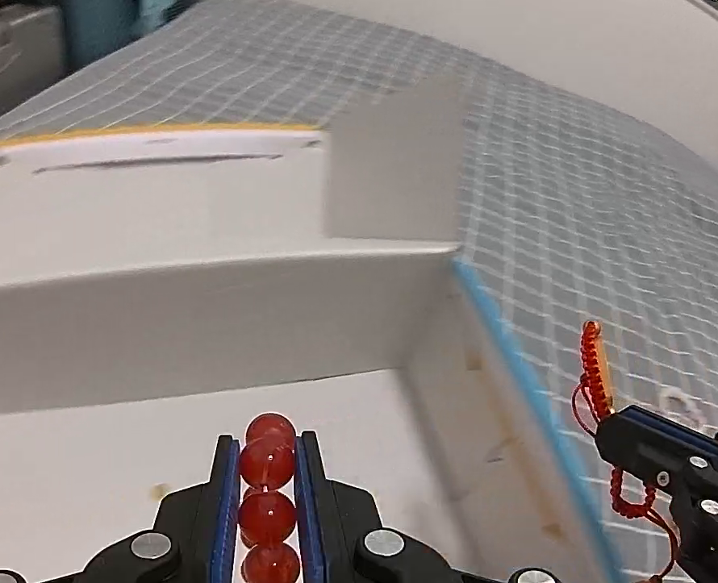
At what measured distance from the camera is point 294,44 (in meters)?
0.94

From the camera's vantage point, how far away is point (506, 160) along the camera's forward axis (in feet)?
2.60

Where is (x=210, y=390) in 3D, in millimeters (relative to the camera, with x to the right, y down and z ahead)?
(-101, 68, 323)

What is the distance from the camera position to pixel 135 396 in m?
0.30

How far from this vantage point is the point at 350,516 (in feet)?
0.28

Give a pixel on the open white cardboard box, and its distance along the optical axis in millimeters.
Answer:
(139, 322), 255 millimeters

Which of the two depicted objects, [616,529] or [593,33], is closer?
[616,529]

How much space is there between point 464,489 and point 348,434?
8.8 cm

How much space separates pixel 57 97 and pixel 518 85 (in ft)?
3.05

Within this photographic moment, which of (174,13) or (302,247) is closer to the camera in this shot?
(302,247)

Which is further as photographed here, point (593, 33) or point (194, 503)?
point (593, 33)

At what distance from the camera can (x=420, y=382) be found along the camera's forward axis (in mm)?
355

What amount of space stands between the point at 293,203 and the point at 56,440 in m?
0.32

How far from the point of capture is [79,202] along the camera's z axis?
403 millimetres

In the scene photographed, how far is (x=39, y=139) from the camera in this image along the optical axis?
379 millimetres

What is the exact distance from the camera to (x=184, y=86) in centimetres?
74.8

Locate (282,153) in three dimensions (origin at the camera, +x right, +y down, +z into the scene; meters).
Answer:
(-0.073, -0.140, 0.484)

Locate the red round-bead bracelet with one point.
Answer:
(269, 514)

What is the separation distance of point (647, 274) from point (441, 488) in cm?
52.7
